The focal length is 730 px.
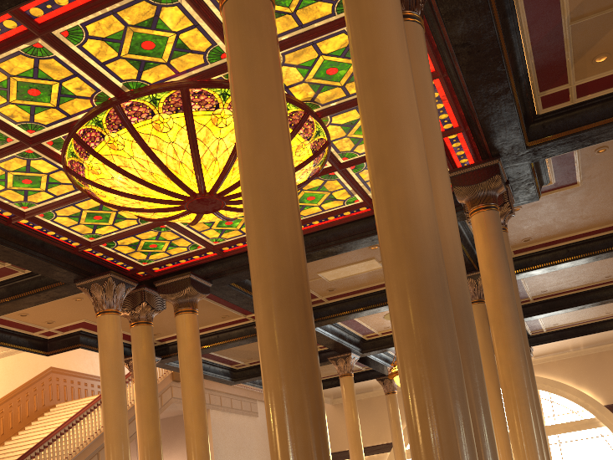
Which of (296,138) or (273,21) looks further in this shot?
(296,138)

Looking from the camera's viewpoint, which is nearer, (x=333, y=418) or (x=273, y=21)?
(x=273, y=21)

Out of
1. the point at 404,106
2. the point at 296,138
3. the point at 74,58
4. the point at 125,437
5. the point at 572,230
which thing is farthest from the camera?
the point at 572,230

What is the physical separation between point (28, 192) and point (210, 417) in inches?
554

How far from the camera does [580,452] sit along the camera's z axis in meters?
22.8

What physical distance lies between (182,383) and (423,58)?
6.93 meters

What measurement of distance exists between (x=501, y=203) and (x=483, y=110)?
2.03 meters

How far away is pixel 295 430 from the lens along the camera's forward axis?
3.95 metres

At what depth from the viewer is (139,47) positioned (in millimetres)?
6763

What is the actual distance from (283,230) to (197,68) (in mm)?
3213

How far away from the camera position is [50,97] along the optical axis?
725 centimetres

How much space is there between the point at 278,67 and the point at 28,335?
10.8 meters

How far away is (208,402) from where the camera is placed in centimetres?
2164

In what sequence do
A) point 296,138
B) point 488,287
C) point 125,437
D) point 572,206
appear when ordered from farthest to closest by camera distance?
point 572,206 → point 125,437 → point 488,287 → point 296,138

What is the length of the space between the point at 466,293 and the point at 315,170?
14.4 feet

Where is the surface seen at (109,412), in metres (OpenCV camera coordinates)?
(-2.78, 2.58, 10.14)

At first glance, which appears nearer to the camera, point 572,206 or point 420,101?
point 420,101

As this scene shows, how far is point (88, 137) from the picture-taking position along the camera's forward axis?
25.1ft

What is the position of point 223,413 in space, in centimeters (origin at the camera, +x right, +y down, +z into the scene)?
(-255, 574, 2238)

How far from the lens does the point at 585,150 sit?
981 centimetres

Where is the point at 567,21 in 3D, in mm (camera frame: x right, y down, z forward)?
(2414, -1915, 7205)

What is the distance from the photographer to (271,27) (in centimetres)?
502

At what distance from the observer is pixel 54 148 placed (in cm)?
806
